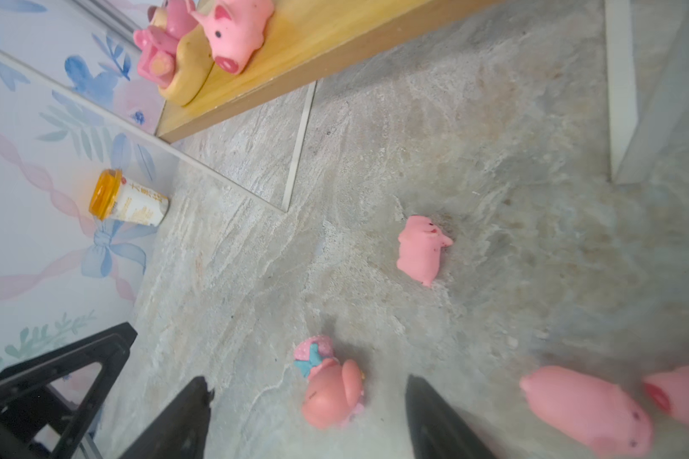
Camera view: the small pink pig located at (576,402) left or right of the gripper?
right
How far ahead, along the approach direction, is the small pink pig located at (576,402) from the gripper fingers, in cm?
3.6
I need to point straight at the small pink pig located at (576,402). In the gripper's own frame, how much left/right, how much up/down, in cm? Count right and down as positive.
(14.1, 5.6)
